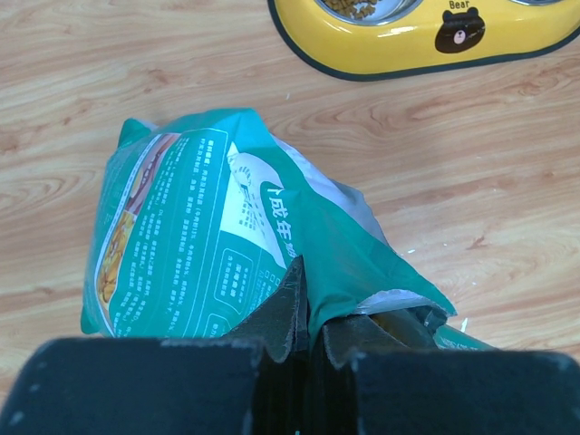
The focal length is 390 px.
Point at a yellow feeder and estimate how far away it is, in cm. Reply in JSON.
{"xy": [420, 36], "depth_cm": 39.5}
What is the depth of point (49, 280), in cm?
43.3
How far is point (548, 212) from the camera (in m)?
0.44
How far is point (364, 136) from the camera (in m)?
0.43
